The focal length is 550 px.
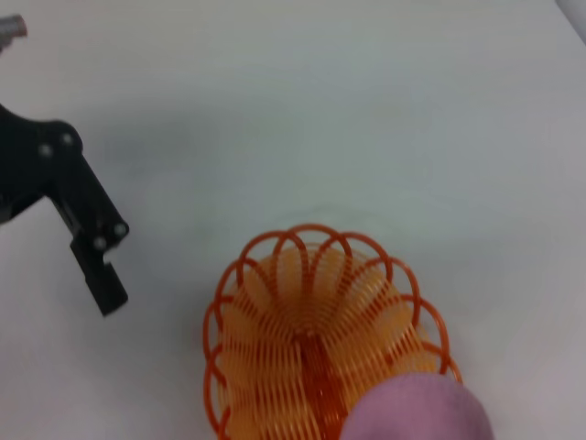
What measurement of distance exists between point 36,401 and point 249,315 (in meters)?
0.122

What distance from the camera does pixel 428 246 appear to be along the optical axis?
0.367 m

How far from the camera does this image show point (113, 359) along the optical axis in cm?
31.7

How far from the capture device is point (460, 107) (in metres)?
0.435

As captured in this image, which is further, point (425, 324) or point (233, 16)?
point (233, 16)

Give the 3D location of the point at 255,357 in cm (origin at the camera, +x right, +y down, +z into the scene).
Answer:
(-2.4, 7.5, 30.7)

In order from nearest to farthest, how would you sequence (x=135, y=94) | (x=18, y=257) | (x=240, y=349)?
(x=240, y=349) < (x=18, y=257) < (x=135, y=94)

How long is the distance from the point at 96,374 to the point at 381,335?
0.160 m

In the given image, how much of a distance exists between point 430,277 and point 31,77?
0.330 m

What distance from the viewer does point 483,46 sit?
473 millimetres

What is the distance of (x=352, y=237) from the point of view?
318mm

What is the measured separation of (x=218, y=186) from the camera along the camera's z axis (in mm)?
383

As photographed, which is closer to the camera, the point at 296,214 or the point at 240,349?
the point at 240,349

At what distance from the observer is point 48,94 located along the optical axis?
418mm

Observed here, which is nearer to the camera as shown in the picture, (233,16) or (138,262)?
(138,262)

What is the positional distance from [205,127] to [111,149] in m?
0.068

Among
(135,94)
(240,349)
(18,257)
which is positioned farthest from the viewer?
(135,94)

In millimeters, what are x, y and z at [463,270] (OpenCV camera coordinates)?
(106, 32, 359)

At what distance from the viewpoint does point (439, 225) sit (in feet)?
1.235

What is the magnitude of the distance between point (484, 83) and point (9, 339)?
385mm

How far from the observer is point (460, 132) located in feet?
1.382

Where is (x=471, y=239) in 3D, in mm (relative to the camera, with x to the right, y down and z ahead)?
(115, 12, 372)

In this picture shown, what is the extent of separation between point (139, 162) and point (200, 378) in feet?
0.527
